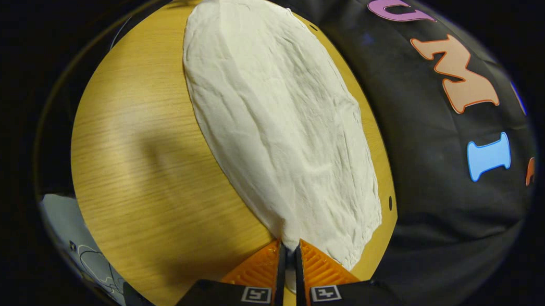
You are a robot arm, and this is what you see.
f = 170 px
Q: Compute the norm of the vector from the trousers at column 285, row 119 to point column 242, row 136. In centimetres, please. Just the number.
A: 5.5
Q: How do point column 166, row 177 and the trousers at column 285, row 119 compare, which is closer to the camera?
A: point column 166, row 177
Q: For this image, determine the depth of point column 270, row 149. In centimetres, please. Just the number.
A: 13.7
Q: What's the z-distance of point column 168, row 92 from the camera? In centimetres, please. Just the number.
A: 10.3
